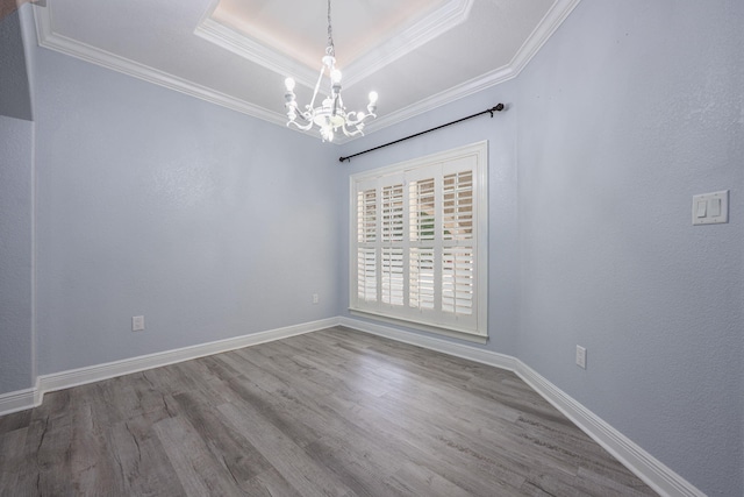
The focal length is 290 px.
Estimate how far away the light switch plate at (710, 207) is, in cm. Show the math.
Endpoints: (691, 207), (728, 207)
Actual size ≈ 14.0 cm
Size in the image = 728 − 691 = 37 px
Depth = focal length × actual size / size in the image = 290 × 14.0 / 37 = 109.7 cm
